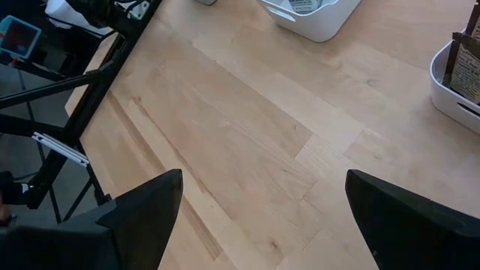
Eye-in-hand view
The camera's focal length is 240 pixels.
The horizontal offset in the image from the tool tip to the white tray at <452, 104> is 7.8 in to the right.
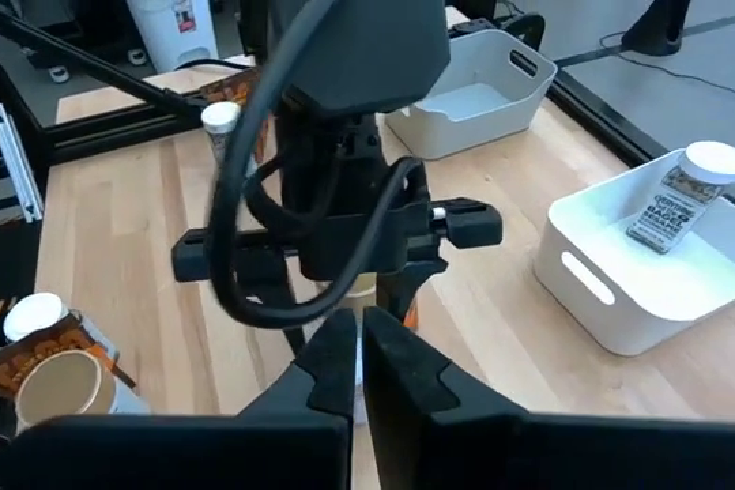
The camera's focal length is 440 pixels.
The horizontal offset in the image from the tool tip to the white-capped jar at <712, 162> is 13.1 in to the right.
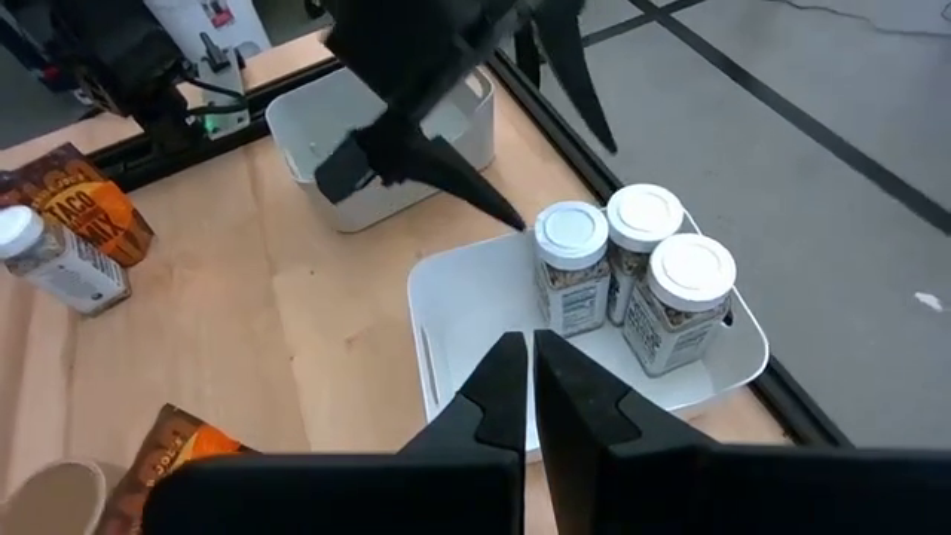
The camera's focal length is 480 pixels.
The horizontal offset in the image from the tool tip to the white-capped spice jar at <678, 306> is 3.9 in to the right.
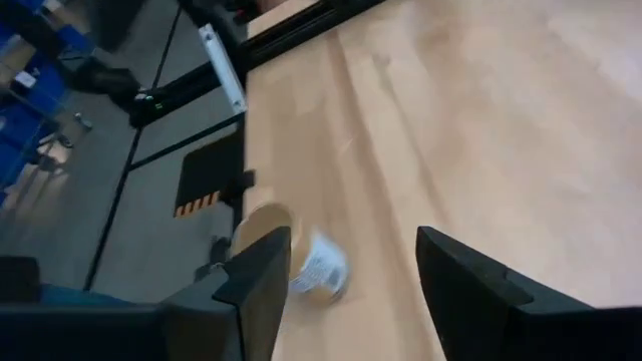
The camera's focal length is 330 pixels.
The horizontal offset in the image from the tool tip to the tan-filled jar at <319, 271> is 0.5 in to the left.
